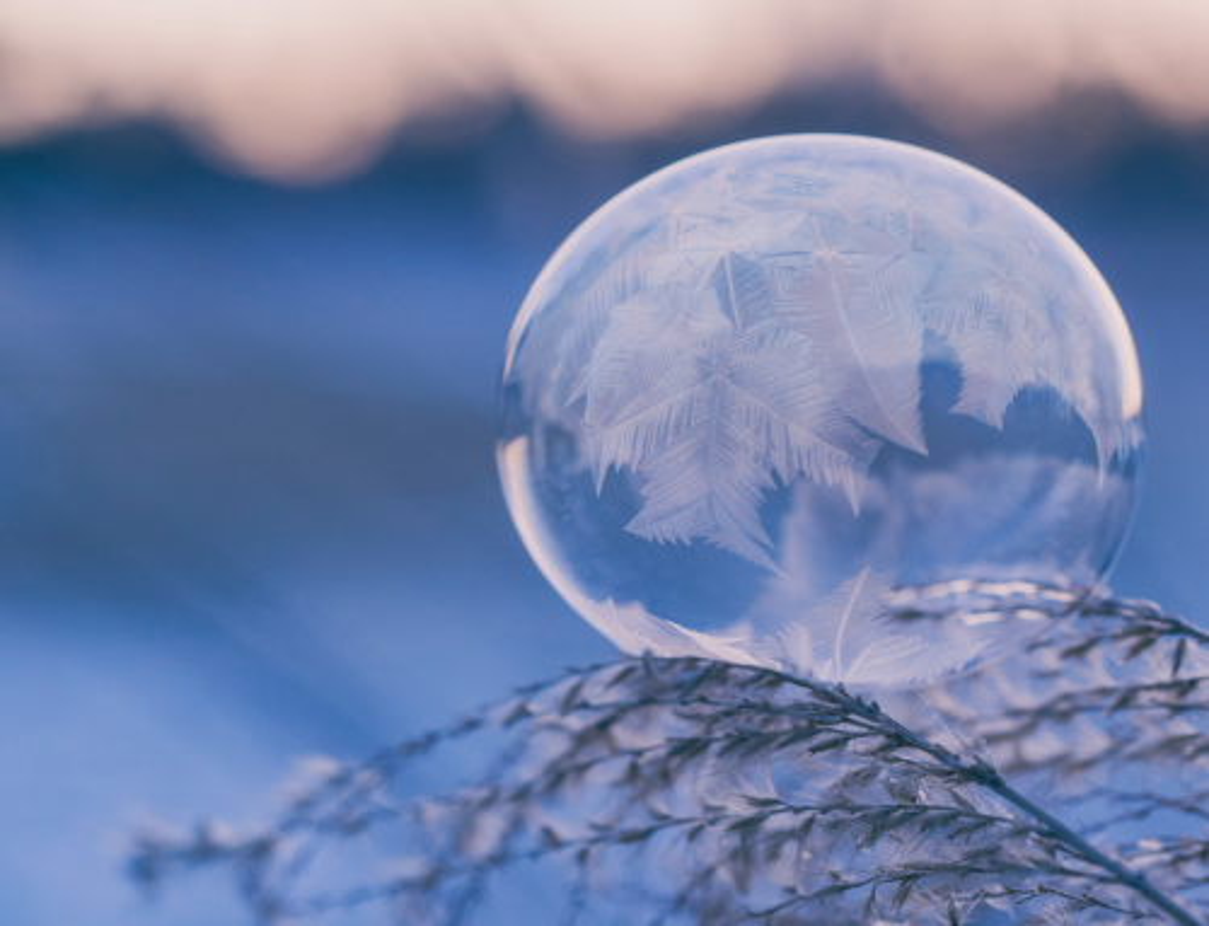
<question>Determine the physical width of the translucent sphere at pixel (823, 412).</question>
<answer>2.4 in</answer>
